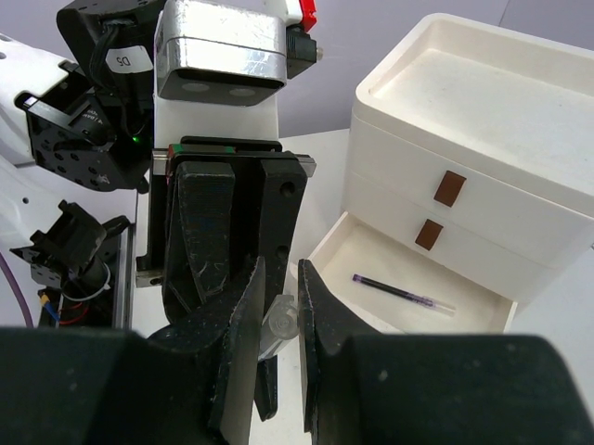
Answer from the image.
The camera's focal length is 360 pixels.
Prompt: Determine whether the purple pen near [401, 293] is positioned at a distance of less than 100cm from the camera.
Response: yes

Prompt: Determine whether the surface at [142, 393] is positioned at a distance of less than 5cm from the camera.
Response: yes

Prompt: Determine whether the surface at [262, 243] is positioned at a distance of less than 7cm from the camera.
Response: no

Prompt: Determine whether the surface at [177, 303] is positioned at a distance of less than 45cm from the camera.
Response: yes

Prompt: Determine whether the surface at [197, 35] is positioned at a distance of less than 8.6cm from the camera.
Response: no

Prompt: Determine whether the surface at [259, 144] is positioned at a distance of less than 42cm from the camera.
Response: yes

